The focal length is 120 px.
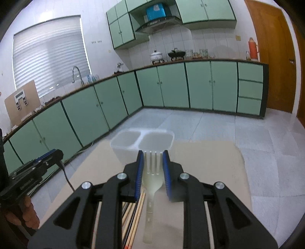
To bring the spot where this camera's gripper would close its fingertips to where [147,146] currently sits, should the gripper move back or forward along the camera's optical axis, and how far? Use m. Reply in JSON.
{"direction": "forward", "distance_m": 0.133}

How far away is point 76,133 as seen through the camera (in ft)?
4.132

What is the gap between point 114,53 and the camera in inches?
81.40

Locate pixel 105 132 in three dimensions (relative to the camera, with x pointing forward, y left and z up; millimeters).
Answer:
(1609, 696, -92)

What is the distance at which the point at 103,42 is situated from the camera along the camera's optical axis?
5.859ft

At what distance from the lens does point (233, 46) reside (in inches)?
47.66

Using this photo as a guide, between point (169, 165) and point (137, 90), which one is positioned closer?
point (169, 165)

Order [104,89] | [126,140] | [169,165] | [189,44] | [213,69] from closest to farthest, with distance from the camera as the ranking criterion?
[169,165]
[126,140]
[213,69]
[104,89]
[189,44]

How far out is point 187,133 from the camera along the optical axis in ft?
4.282

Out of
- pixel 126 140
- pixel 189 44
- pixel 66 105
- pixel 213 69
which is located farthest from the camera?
pixel 189 44

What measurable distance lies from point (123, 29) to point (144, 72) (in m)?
1.064

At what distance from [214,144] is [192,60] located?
1.382 metres

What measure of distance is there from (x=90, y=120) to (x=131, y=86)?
3.050 ft

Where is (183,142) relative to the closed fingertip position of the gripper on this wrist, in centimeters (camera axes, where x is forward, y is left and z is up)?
(27.6, -10.6, -2.4)

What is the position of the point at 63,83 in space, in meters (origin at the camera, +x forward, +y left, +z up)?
(1.387, 1.441, 0.686)

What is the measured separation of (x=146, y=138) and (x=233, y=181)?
0.253m

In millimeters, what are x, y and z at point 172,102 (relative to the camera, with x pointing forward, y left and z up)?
(1881, -317, 372)

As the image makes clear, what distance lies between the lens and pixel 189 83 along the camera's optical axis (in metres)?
1.542

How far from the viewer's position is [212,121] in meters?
1.394

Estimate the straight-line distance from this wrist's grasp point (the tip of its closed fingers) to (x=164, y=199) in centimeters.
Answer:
17.9

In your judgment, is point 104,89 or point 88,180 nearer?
point 88,180

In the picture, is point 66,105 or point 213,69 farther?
point 213,69

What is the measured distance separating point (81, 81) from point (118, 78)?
2.206 ft

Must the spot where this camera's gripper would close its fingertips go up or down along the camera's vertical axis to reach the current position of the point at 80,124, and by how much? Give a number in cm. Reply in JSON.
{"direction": "up", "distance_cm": 5.6}

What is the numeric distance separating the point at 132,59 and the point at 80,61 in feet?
4.178

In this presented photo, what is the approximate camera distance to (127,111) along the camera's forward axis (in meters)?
1.942

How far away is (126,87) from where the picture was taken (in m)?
1.847
